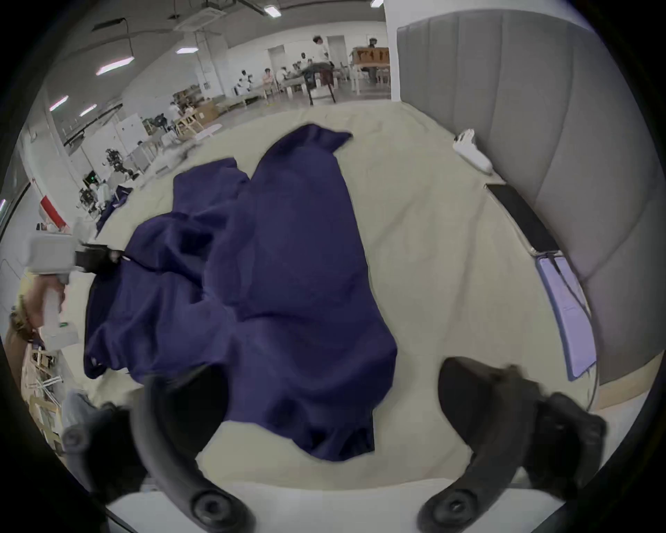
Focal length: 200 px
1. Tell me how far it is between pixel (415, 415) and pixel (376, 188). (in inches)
It comes to 10.6 inches.
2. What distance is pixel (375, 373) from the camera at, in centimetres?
12.9 centimetres or so.
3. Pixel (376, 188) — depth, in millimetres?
It's 262 millimetres away.
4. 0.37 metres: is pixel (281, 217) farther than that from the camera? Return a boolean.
False
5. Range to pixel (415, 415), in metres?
Roughly 0.113 metres from the viewpoint.
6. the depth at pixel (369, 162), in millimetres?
Around 306 millimetres.
